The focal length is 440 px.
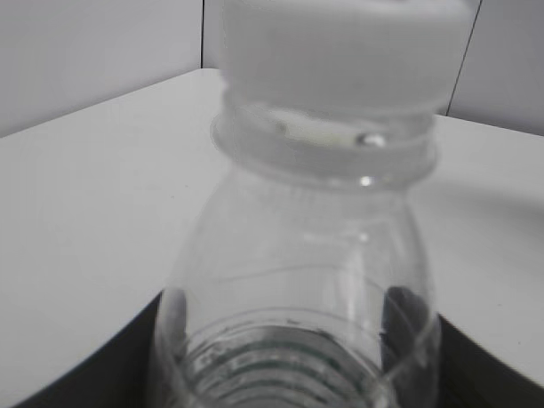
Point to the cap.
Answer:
(337, 44)

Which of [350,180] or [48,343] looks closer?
[48,343]

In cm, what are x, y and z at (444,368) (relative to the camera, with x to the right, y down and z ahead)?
(3.2, 3.0, 8.2)

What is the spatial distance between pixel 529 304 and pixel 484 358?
263 mm

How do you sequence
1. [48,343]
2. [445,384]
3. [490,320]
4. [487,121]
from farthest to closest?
[487,121]
[490,320]
[48,343]
[445,384]

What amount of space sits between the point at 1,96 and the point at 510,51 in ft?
1.926

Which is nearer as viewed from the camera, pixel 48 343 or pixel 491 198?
pixel 48 343

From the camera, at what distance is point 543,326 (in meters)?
0.287

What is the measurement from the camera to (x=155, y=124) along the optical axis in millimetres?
484

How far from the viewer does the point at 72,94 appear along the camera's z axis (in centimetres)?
49.3

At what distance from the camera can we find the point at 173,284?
275mm

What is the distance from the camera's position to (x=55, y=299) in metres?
0.256

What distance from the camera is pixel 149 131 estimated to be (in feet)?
1.538

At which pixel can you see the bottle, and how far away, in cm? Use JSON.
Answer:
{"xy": [303, 276], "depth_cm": 29.1}

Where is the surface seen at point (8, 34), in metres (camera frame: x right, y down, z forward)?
(-0.244, -0.157, 0.405)

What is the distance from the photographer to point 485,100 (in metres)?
0.596

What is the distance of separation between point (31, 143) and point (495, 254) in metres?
0.417

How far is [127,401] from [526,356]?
0.857ft

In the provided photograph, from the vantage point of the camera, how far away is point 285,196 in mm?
372
